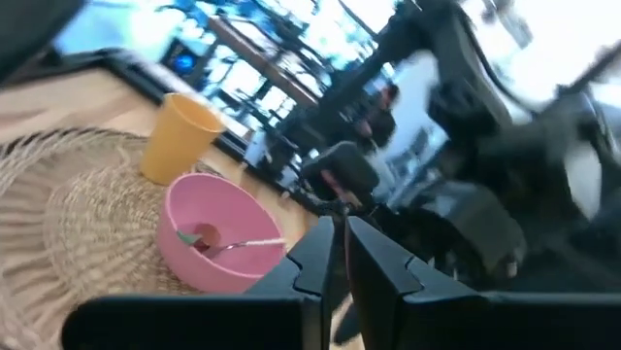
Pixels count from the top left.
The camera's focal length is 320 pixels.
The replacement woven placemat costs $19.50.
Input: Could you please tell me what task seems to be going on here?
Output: A robot appears to be handling or arranging tableware on a woven mat.
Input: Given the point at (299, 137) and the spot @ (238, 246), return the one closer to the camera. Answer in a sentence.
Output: Of the point at (299, 137) and the spot @ (238, 246), the shallower in depth is the spot @ (238, 246).
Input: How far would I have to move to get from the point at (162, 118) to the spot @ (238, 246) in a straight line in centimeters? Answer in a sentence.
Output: The point at (162, 118) and the spot @ (238, 246) are 18.8 centimeters apart.
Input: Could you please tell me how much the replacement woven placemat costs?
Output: The replacement woven placemat costs $19.50.
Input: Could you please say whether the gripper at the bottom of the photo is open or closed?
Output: The gripper appears to be closed, or very nearly so, with its fingers close together.
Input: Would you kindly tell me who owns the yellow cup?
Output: I'm sorry, but I can't tell who owns the yellow cup from this photo.
